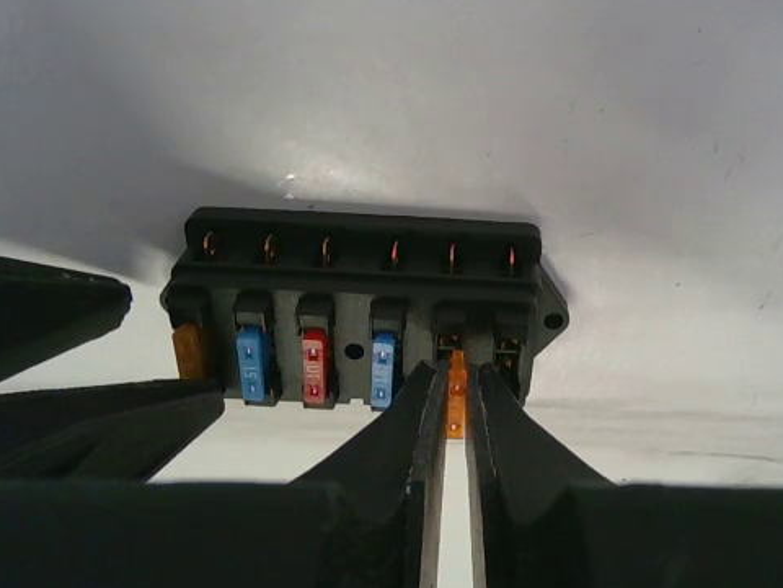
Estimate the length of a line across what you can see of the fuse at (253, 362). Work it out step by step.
Physical size ≈ 2.0 cm
Opposite edges: (253, 325), (253, 402)
Size in the image = 402 - 325 = 77 px
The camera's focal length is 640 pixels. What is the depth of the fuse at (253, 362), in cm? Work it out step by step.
Depth = focal length * physical size / size in the image = 640 * 2.0 / 77 = 16.6 cm
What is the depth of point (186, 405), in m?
0.151
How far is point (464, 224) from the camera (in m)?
0.173
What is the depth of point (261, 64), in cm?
15.6
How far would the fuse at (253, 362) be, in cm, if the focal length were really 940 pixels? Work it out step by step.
Depth = focal length * physical size / size in the image = 940 * 2.0 / 77 = 24.4 cm
